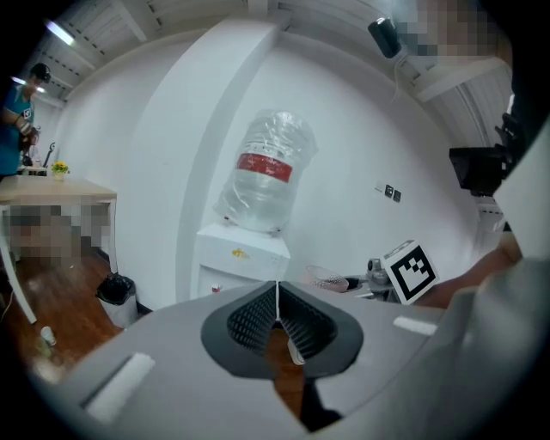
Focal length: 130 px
distance from camera to the spot at pixel <162, 201> - 49.0 centimeters
farthest of the spot at pixel <314, 291> and the spot at pixel <332, 316> - the spot at pixel <314, 291>
estimated 3D distance, the spot at pixel <332, 316> to the spot at pixel <236, 120> - 96.5 centimeters
